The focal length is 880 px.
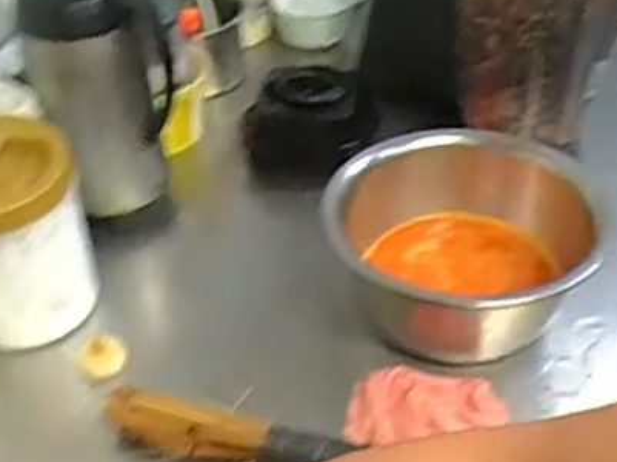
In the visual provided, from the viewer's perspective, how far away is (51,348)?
804 millimetres

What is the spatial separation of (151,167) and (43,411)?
27.3 cm

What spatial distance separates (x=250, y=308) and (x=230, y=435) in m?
0.273

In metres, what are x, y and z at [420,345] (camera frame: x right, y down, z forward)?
(0.099, 0.101, 0.772)

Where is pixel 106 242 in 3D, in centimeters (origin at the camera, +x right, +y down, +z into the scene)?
(-21.2, 1.2, 92.0)

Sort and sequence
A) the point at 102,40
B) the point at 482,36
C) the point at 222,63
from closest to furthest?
1. the point at 102,40
2. the point at 482,36
3. the point at 222,63

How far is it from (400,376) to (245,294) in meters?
0.259

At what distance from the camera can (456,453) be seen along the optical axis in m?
0.377

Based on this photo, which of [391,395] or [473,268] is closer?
[391,395]

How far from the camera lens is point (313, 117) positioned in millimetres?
955

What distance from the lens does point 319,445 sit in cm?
65.5

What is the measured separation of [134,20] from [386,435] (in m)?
0.429

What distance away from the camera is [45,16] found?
0.797 metres

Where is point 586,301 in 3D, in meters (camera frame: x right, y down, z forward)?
(0.250, 0.063, 0.796)

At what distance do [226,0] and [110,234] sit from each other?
0.391 m

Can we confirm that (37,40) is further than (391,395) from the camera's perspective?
Yes

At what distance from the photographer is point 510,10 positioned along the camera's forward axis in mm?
853

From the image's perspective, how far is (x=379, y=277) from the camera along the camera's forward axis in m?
0.694

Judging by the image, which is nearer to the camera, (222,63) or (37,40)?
(37,40)

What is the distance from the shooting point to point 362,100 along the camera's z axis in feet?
3.237

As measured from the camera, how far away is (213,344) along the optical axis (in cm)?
93.6

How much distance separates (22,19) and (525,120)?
20.74 inches

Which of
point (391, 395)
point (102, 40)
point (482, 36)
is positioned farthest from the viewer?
point (482, 36)
